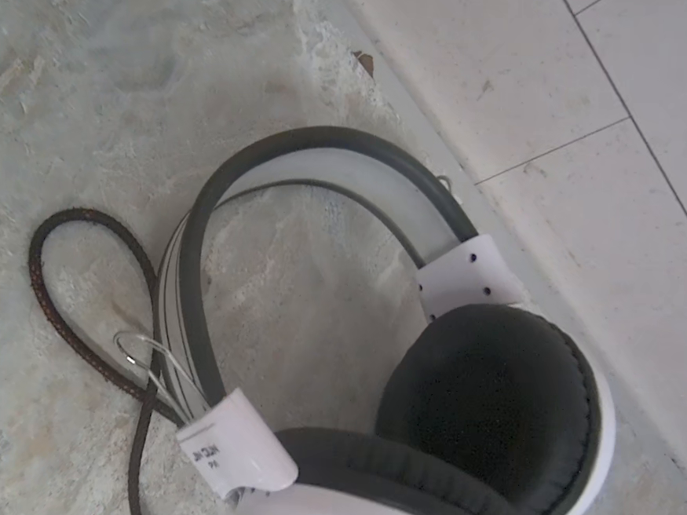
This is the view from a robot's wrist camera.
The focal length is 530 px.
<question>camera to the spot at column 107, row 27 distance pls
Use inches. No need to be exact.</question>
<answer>The depth is 9 inches.</answer>
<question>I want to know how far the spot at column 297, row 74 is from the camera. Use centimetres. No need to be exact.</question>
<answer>I'd estimate 29 centimetres.</answer>
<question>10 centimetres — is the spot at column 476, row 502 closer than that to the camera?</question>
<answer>no</answer>
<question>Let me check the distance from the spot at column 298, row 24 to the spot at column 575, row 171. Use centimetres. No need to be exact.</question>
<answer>Around 18 centimetres, point to point.</answer>
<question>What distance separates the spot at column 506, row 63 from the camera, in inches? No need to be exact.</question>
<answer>The camera is 14 inches from the spot at column 506, row 63.</answer>
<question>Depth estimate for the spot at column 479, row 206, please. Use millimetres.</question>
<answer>381 millimetres, roughly.</answer>
